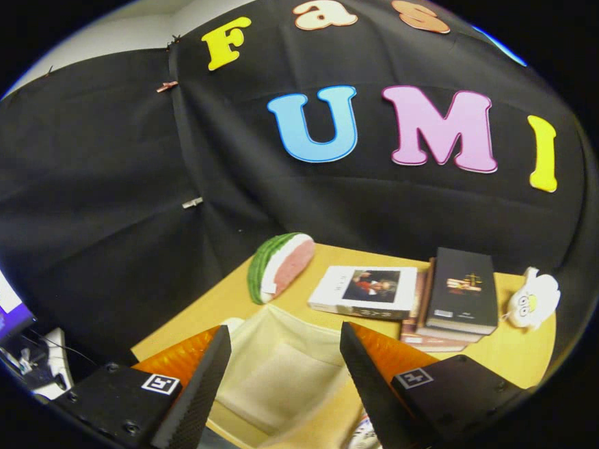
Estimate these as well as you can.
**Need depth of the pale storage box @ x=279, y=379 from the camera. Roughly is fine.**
36 centimetres.

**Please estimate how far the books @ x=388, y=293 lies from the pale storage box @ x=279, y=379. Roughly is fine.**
33 centimetres.

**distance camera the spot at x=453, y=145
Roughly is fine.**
53 centimetres.

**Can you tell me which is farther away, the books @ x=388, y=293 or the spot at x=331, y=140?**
The spot at x=331, y=140.

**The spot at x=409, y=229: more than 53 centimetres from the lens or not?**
Yes.

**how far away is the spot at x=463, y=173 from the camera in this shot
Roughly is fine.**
55 centimetres.

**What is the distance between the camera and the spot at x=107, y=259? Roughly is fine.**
66 centimetres.

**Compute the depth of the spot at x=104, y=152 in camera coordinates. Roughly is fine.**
61 centimetres.

